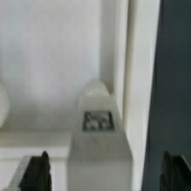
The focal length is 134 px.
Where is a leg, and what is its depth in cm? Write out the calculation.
Location: (100, 128)
Opposite edges: (73, 136), (124, 136)
Span in pixels = 124 - 73 = 51 px
True span ≈ 3.1 cm
Depth = focal length · true span / span in pixels = 134 · 3.1 / 51 = 8.1 cm
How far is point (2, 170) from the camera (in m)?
0.134
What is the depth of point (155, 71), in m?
0.158
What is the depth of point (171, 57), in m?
0.157
